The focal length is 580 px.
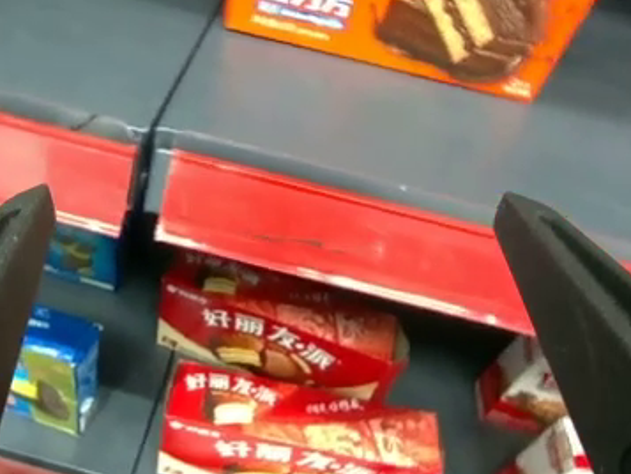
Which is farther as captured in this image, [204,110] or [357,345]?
[357,345]

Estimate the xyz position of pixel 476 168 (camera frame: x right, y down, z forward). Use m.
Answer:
(0.063, -0.027, 0.242)

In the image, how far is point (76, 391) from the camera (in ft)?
1.431

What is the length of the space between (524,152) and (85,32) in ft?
0.665

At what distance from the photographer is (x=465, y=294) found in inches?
8.98

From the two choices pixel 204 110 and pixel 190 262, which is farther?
pixel 190 262

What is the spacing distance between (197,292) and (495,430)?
13.07 inches

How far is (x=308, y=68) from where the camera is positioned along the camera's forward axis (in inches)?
10.62

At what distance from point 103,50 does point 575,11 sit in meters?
0.206

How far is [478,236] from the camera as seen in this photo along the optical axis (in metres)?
0.222

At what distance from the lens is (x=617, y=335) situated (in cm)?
8.9

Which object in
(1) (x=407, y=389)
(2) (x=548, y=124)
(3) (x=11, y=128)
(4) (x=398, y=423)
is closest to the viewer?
(3) (x=11, y=128)

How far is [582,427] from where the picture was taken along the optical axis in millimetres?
98

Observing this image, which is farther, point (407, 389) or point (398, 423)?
point (407, 389)

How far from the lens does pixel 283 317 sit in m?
0.506

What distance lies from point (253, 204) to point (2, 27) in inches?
5.63

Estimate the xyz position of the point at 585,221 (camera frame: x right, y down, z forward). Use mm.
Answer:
(101, -6, 233)

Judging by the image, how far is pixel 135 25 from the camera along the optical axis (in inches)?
10.42

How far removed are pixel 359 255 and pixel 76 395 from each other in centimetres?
32.5

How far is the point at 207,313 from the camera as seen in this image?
20.47 inches

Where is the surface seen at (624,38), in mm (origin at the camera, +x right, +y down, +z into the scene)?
(193, -126, 387)

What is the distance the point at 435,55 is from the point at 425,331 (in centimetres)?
43.0

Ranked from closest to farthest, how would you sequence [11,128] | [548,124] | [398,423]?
[11,128], [548,124], [398,423]
